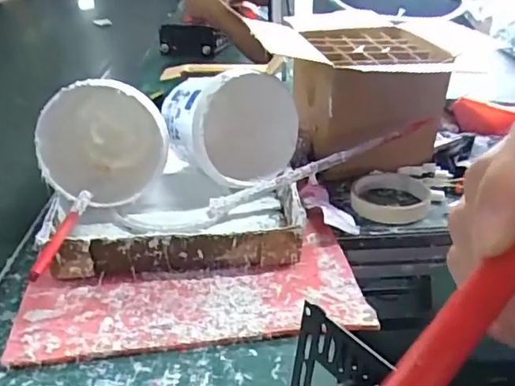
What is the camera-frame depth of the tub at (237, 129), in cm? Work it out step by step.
Opposite edges: (162, 116), (298, 116)
Real span across the view ≈ 15.6 cm
Span in pixels = 298 − 162 = 136 px
Focal length ≈ 530 px
Depth = focal length × real span / span in pixels = 530 × 15.6 / 136 = 60.8 cm
